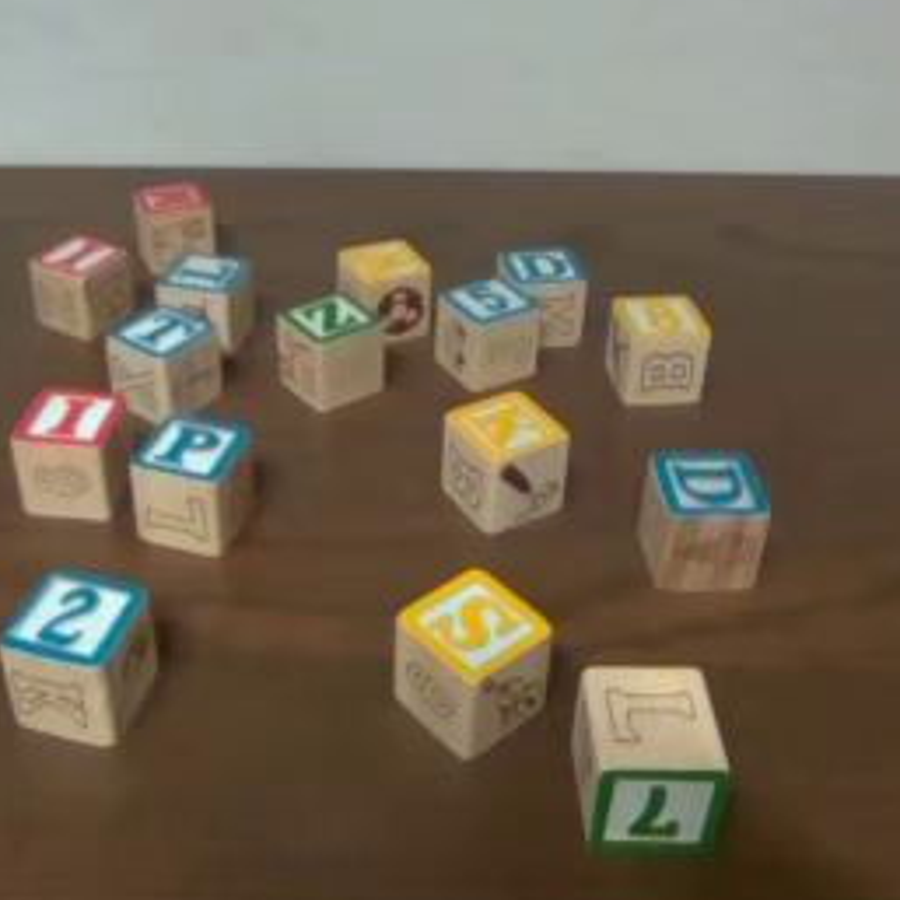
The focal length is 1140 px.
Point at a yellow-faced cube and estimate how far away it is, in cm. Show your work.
Position in the image: (506, 439)
Edges: (504, 393), (504, 527)
Size in the image = 527 - 393 = 134 px
Real size ≈ 4.2 cm
Distance = focal length * real size / size in the image = 1140 * 4.2 / 134 = 35.7 cm
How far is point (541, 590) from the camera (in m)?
0.34
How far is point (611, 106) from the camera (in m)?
0.60
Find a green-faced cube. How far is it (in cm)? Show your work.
Position in the image: (646, 733)
Edges: (651, 670), (651, 852)
Size in the image = 852 - 670 = 182 px
Real size ≈ 4.1 cm
Distance = focal length * real size / size in the image = 1140 * 4.1 / 182 = 25.7 cm
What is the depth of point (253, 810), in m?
0.28
